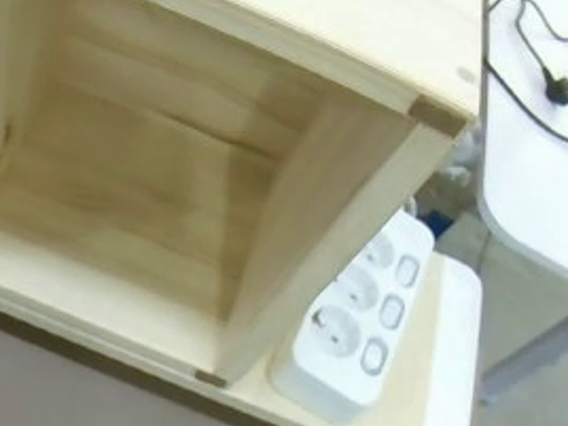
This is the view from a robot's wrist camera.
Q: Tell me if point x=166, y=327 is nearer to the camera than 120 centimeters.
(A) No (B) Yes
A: B
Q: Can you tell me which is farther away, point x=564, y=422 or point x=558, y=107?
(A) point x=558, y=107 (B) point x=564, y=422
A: B
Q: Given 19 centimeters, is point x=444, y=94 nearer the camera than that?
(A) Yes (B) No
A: B
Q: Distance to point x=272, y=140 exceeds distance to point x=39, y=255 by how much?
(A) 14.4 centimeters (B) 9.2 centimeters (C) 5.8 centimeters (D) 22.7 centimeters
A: B
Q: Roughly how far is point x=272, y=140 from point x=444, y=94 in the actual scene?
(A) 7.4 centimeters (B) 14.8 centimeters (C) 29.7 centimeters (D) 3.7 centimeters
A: C
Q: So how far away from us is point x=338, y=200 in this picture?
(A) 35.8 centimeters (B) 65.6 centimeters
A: A
